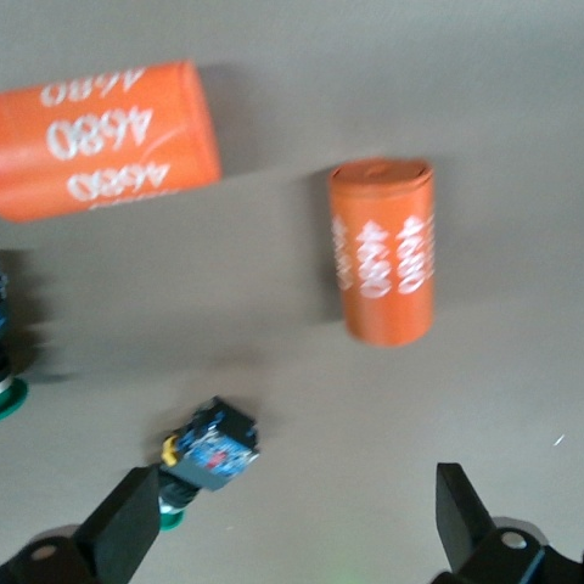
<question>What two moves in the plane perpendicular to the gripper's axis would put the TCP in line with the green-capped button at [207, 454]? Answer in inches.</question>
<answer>left by 2.3, down by 1.3</answer>
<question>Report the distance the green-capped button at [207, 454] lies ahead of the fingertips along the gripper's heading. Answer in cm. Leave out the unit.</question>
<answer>9.2</answer>
